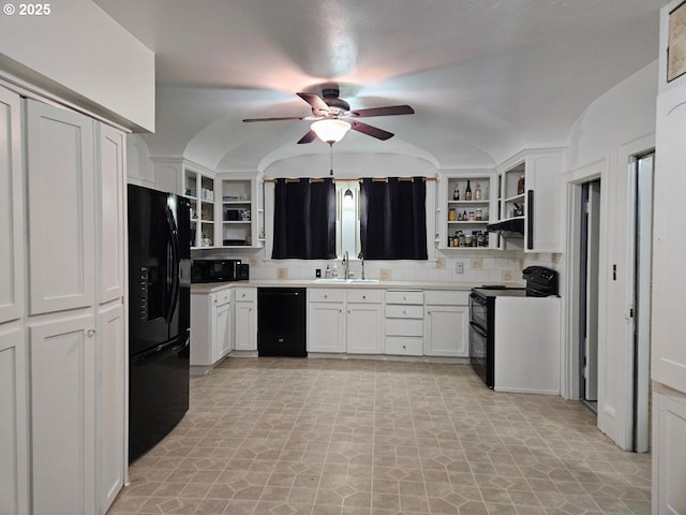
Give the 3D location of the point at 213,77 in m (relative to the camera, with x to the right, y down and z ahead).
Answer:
(-0.89, -1.24, 2.72)

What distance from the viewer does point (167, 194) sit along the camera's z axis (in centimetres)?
268

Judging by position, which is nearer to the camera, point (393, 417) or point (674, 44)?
point (674, 44)

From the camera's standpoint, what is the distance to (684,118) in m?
1.67

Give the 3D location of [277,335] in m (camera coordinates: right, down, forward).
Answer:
(-0.79, 0.93, 4.73)

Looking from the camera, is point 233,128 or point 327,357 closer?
point 233,128

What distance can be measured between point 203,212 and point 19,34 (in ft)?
11.8

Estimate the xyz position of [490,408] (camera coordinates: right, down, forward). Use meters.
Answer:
(1.23, 1.26, 3.29)

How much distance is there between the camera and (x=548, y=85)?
276 centimetres

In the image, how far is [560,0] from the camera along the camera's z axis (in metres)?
1.82

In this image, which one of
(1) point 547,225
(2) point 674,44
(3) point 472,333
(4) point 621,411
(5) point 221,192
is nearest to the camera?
(2) point 674,44

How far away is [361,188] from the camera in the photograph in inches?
204

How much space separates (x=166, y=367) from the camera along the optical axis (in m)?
2.76

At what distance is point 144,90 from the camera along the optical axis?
2.26 m

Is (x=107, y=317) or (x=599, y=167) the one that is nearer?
(x=107, y=317)

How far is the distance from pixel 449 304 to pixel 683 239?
9.43 feet

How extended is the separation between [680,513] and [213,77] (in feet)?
11.4

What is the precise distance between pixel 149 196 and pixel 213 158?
2341mm

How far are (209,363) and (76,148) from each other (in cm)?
286

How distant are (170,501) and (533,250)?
3.37 m

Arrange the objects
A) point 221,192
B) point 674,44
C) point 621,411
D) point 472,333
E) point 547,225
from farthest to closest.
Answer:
point 221,192 → point 472,333 → point 547,225 → point 621,411 → point 674,44

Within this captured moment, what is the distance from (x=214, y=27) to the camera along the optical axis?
2.07 m

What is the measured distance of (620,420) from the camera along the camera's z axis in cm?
266
